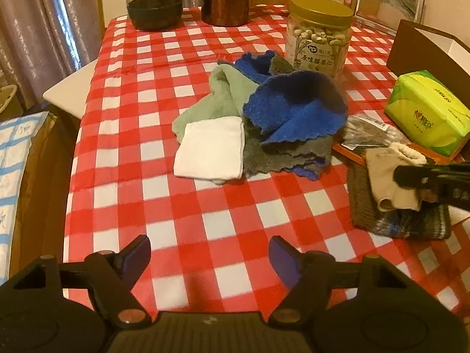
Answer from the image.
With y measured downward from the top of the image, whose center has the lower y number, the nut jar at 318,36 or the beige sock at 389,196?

The nut jar.

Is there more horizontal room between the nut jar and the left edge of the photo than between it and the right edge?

Yes.

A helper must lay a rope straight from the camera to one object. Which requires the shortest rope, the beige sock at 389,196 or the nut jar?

The beige sock.

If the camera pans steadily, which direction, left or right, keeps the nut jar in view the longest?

Right.

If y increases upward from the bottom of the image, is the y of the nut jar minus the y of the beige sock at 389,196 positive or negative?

Positive.

